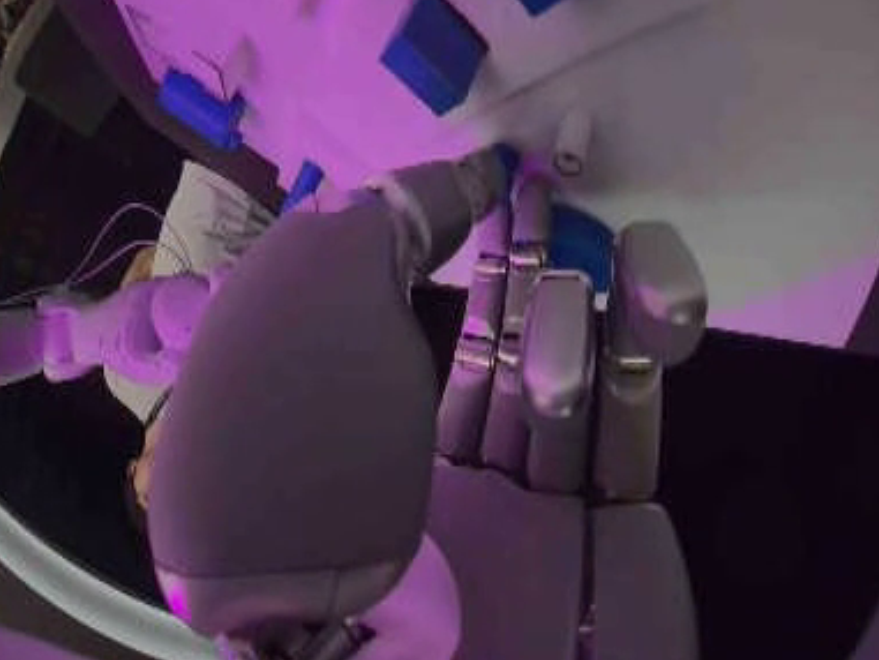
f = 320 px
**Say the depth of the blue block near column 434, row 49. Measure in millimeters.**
Approximately 71 mm

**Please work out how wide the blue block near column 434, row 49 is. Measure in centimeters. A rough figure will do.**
Approximately 2 cm

